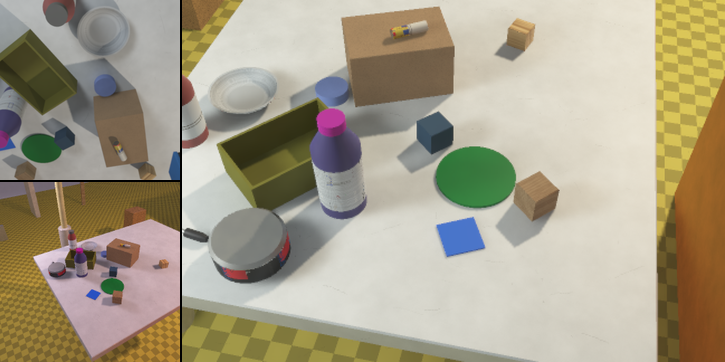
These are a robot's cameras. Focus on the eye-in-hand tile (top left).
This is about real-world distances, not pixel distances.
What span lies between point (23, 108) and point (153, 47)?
0.939ft

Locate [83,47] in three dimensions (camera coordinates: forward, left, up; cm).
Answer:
(46.7, 1.2, 8.0)

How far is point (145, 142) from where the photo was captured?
0.52 meters

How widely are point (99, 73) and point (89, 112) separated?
10.4cm

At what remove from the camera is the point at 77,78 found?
52.6cm

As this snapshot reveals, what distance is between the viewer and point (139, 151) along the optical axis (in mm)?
529

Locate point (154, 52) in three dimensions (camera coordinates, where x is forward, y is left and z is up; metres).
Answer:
(0.496, -0.128, 0.075)

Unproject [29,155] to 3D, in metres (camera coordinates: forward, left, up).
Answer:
(0.644, 0.156, -0.168)

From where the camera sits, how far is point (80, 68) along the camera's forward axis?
513mm

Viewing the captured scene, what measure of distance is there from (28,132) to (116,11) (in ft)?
1.16

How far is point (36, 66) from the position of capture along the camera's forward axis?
50.5cm

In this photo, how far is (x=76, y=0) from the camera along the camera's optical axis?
439mm

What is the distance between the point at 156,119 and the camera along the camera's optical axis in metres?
0.59

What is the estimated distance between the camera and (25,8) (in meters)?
0.45

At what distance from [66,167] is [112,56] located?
0.35m

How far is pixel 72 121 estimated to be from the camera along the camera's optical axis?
1.936 ft
